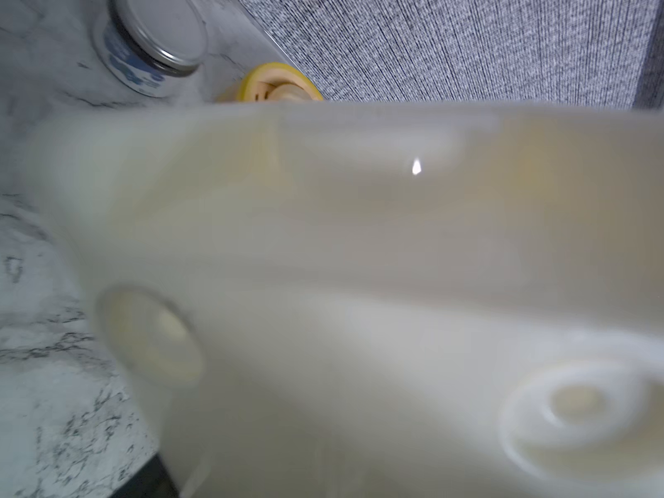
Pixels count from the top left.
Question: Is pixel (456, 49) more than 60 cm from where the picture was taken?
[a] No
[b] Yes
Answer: [a]

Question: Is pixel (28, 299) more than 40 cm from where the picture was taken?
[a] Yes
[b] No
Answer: [b]

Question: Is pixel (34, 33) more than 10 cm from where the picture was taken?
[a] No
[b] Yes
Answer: [b]

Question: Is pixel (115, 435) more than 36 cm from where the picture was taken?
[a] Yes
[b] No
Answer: [b]

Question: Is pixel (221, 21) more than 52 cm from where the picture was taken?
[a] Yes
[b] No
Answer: [b]

